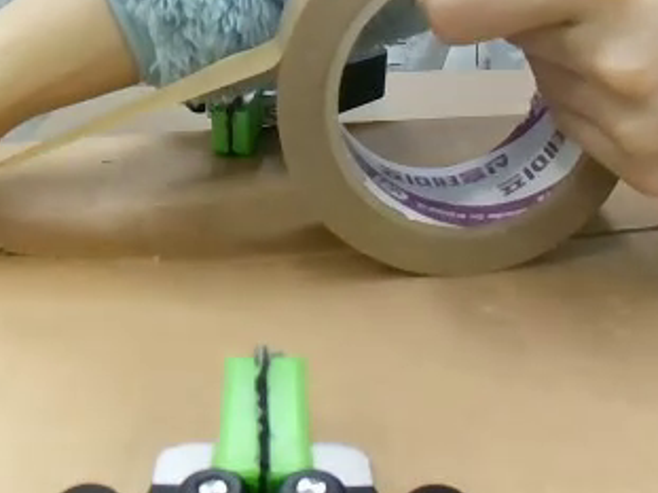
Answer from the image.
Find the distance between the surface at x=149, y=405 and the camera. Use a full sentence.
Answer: The distance between the camera and the surface at x=149, y=405 comes out to 175 millimetres.
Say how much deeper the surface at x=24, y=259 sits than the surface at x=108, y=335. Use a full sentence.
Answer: The extra depth of the surface at x=24, y=259 over the surface at x=108, y=335 is 41 millimetres.
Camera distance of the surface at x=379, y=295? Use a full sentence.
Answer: The camera is separated from the surface at x=379, y=295 by 219 millimetres.
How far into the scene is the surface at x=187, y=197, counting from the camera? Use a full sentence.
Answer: From the lens, the surface at x=187, y=197 is about 284 millimetres away.
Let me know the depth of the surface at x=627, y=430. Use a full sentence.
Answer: The distance from the camera to the surface at x=627, y=430 is 161 millimetres.
